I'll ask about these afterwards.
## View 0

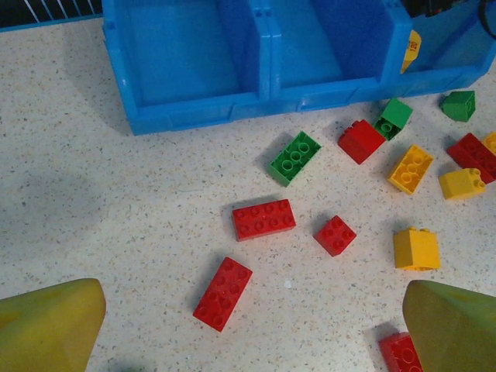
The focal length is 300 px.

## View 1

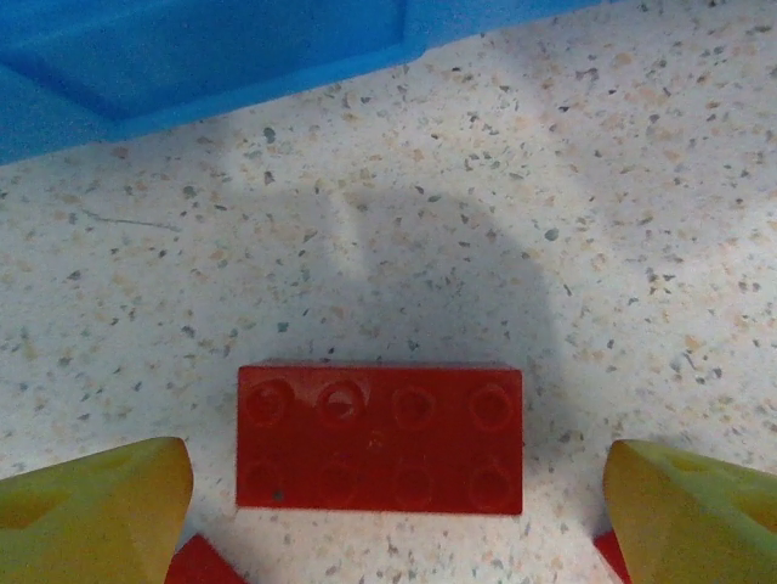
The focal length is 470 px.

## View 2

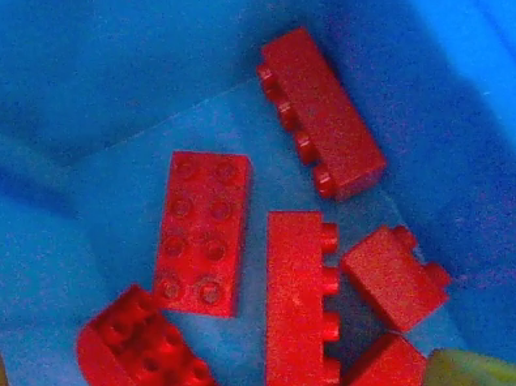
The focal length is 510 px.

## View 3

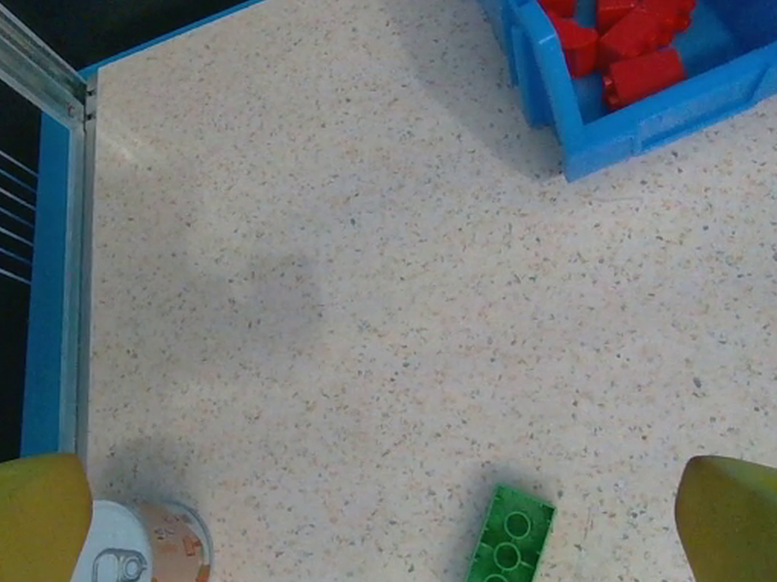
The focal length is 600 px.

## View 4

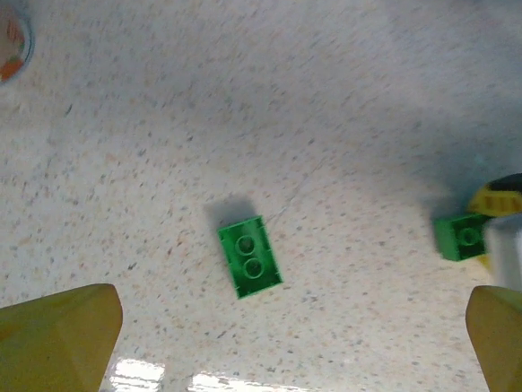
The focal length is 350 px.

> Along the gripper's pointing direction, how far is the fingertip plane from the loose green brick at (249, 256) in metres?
~0.121 m
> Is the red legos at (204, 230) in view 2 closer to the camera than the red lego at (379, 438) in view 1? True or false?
False
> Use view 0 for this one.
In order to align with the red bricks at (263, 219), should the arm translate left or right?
Right
